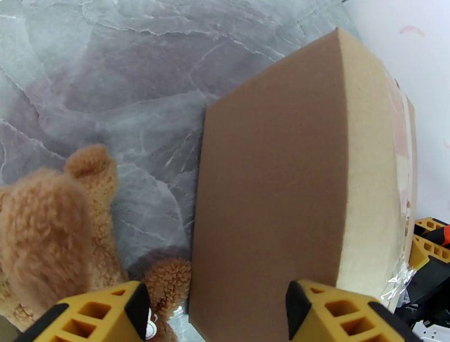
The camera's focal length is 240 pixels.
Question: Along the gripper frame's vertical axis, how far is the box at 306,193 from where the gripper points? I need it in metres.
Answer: Up: 0.027 metres.

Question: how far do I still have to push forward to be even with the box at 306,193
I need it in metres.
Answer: Roughly 0.035 metres.

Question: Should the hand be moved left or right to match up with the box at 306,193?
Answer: Right!

